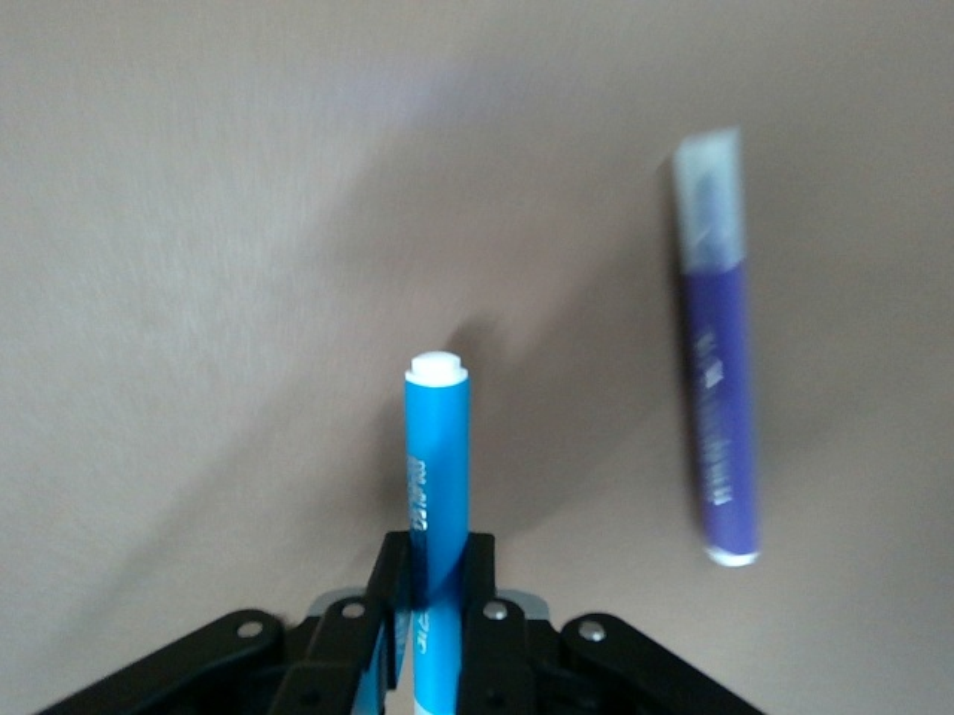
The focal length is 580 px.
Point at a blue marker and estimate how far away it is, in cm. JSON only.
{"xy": [707, 160], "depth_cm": 15.9}
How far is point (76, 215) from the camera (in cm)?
15.6
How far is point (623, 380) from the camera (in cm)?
18.0
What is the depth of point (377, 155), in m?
0.160
